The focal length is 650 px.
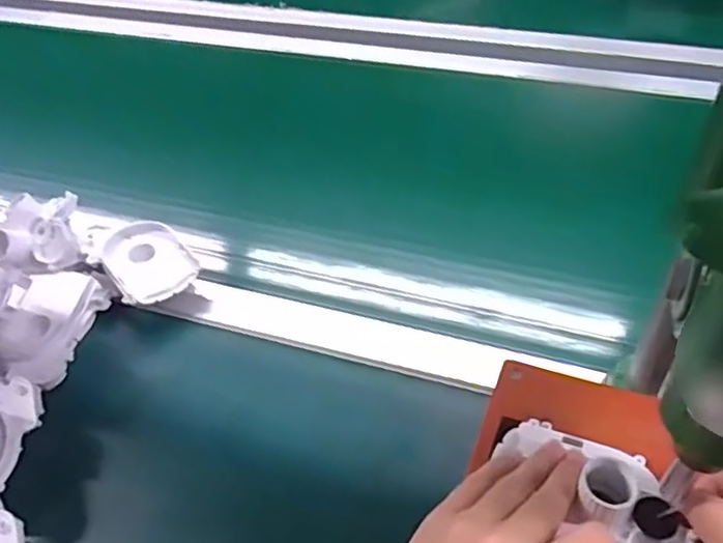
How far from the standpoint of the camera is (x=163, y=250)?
54.4 centimetres

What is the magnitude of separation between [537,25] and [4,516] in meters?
1.42

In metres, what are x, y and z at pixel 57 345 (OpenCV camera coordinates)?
(-0.225, 0.055, 0.478)

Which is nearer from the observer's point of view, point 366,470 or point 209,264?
point 366,470

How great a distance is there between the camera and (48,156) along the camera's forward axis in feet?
4.77

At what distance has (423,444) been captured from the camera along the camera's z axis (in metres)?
0.49

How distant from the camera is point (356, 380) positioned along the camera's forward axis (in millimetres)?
525

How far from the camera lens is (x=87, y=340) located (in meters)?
0.52

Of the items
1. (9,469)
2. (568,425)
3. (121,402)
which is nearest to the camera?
(568,425)

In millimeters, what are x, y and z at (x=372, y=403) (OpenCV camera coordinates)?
(9, 105, 512)

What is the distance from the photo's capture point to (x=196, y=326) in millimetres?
525

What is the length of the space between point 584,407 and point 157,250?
35.9 centimetres

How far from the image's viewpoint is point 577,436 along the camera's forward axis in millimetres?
357

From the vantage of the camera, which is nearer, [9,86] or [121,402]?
[121,402]

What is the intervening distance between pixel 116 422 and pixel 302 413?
0.13 m

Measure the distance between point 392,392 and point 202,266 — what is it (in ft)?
0.61

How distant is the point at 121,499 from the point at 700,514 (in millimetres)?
340

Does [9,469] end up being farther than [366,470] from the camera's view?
No

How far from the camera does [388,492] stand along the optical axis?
463mm

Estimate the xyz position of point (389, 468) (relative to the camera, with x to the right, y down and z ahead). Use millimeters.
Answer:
(21, 145, 474)

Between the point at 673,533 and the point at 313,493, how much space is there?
0.24 metres

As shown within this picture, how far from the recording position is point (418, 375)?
1.751 ft

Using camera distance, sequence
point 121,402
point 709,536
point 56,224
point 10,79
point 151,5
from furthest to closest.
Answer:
point 10,79 → point 151,5 → point 56,224 → point 121,402 → point 709,536
